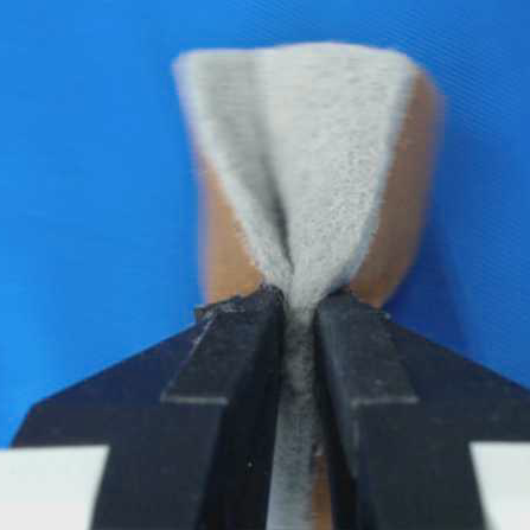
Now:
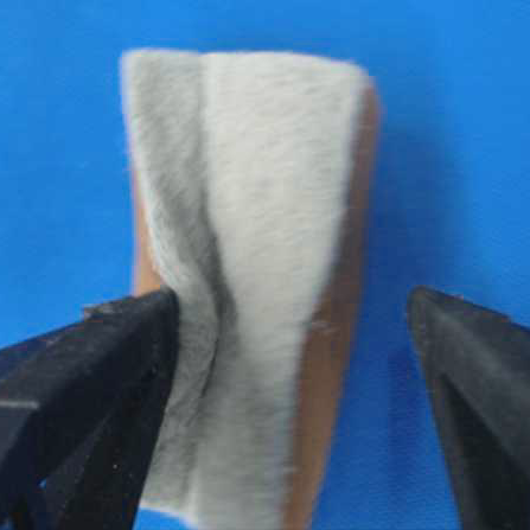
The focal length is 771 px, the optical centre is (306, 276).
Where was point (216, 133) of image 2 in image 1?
moved
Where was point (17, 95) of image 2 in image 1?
out of view
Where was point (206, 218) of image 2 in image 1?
moved
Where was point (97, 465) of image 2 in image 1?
on the gripper
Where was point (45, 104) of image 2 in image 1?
out of view
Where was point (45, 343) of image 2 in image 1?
on the gripper
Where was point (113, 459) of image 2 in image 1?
on the gripper
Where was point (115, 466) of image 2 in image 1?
on the gripper
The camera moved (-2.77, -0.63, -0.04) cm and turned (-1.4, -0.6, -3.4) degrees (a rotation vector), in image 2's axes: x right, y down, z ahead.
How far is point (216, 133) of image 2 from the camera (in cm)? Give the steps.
Same point in image 1: it moved, so can't triangulate
Estimated depth ≈ 14.8 cm
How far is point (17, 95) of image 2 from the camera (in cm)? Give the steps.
Same point in image 1: out of view, so can't triangulate
Estimated depth ≈ 18.8 cm
